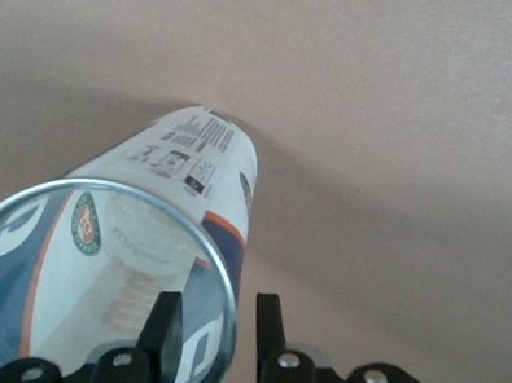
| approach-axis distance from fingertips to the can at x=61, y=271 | 18 mm. |
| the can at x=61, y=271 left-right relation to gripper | Left. |
